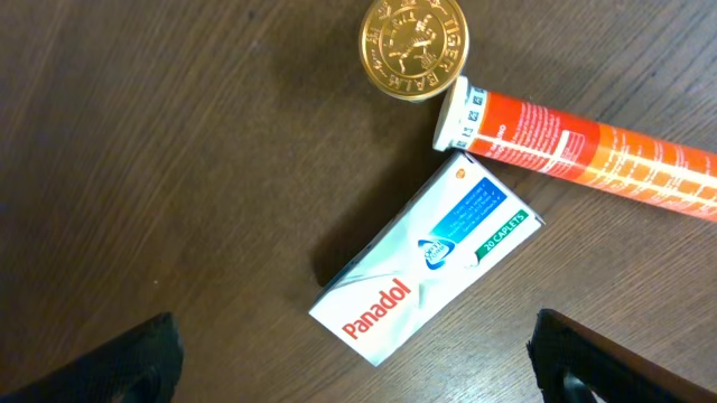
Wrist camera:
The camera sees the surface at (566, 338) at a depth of 3 inches.
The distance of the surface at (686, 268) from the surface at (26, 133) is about 16 inches.
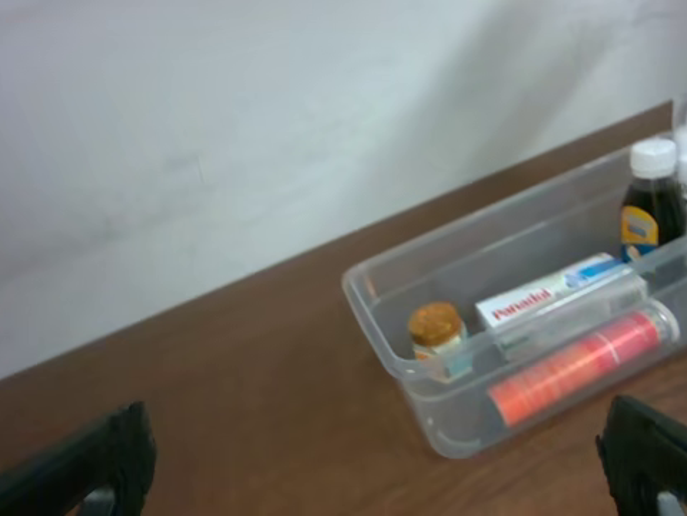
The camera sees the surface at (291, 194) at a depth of 24 inches.
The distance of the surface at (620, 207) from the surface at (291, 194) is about 15 inches.
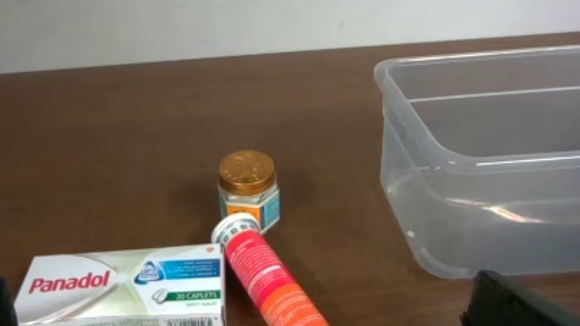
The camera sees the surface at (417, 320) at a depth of 11 inches.
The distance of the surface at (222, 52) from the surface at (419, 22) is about 10 inches.
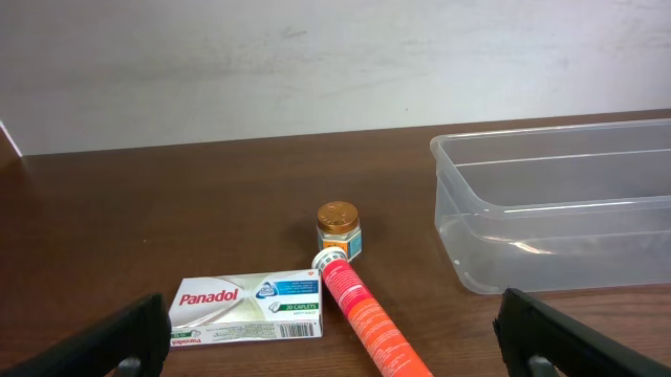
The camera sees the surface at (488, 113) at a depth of 24 inches.
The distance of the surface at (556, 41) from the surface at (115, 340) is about 27 inches.
